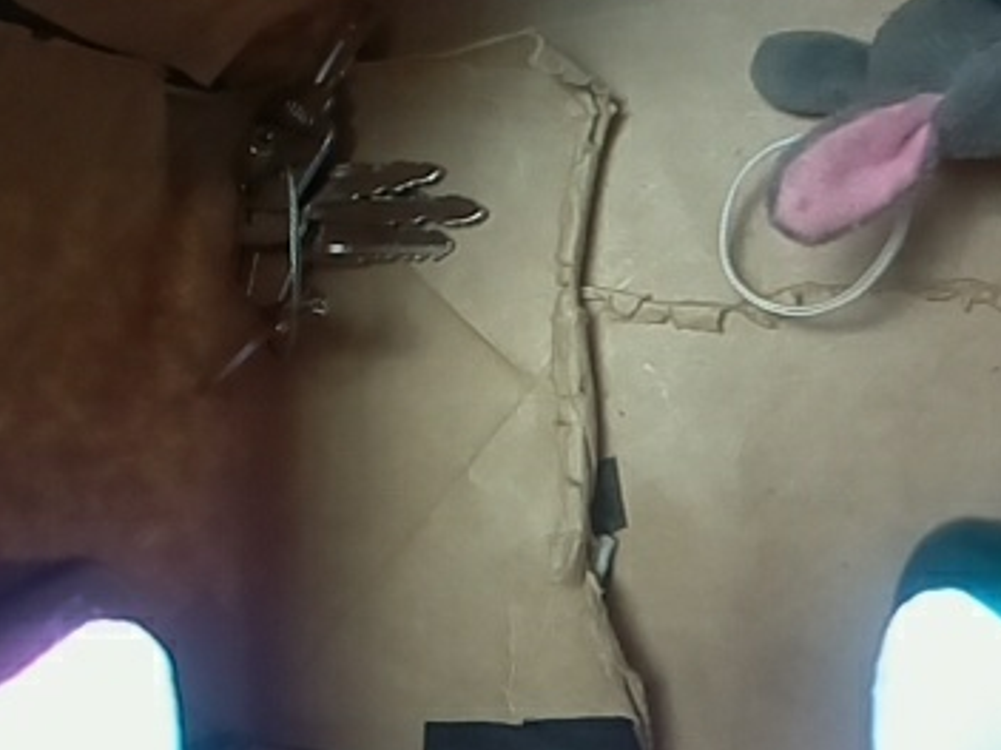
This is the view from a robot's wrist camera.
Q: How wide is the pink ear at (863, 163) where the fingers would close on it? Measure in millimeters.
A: 13mm.
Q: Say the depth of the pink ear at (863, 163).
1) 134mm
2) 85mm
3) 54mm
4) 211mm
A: 1)
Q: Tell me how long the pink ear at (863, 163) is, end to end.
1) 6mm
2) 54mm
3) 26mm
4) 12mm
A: 3)
